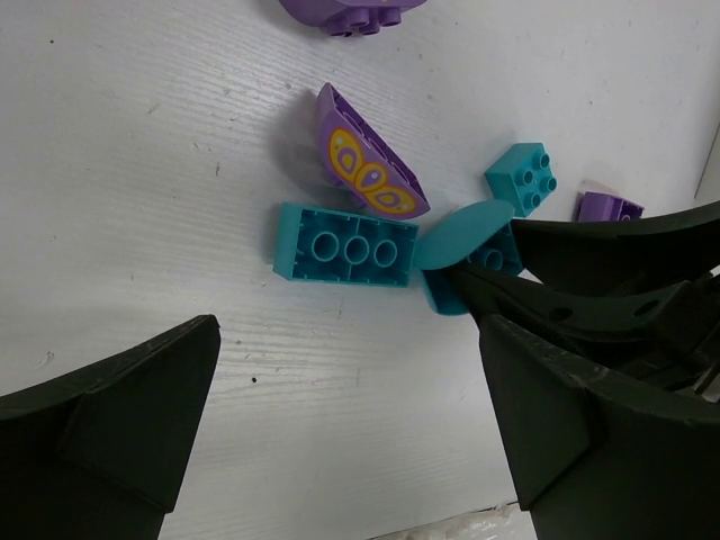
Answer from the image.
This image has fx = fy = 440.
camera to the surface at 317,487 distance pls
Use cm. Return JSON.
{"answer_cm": 24.3}
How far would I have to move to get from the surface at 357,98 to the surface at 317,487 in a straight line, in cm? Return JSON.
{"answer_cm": 20.5}
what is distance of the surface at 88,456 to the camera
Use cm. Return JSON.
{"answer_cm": 8.1}
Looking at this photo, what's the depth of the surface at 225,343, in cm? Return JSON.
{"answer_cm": 19.6}
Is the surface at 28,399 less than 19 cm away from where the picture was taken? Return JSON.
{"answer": true}
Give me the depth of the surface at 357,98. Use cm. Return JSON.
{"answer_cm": 20.4}
